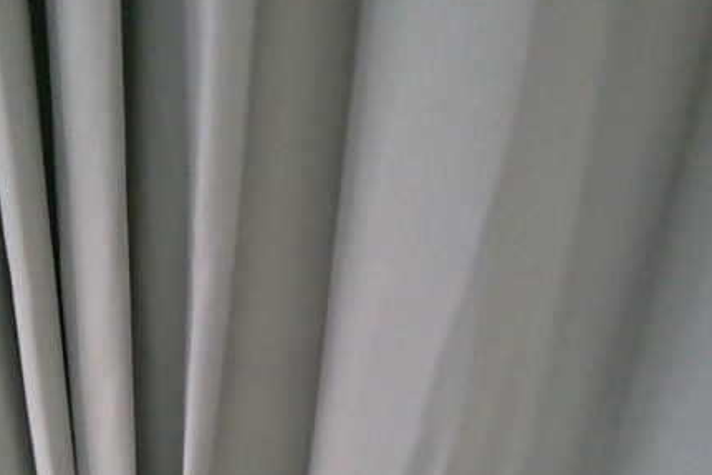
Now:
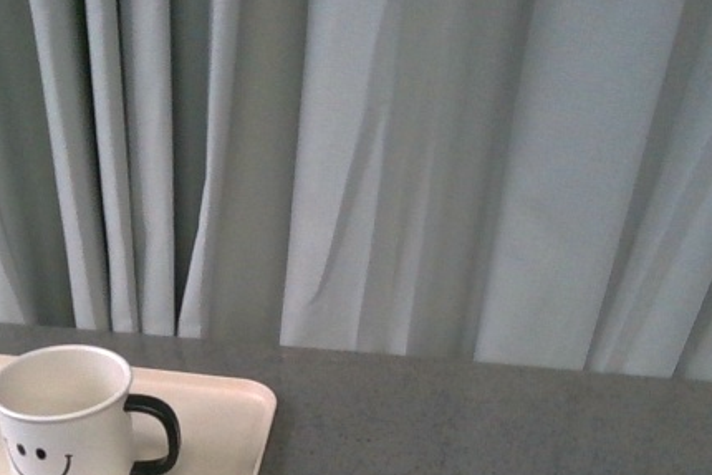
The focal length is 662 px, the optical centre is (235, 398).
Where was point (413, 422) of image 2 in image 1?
out of view
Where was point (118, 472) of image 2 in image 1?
out of view
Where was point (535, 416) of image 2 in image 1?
out of view
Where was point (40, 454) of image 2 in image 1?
out of view
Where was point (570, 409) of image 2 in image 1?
out of view
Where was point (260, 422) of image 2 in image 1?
out of view
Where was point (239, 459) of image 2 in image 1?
out of view
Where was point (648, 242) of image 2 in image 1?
out of view
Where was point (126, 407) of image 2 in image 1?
out of view
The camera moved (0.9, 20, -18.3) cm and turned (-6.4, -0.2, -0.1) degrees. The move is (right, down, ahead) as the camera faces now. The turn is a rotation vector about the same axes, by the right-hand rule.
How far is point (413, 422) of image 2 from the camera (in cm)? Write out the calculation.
Match in image 1: out of view, so can't triangulate
Estimated depth ≈ 56.2 cm
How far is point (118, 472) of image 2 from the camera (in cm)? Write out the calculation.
Match in image 1: out of view, so can't triangulate
Estimated depth ≈ 45.7 cm
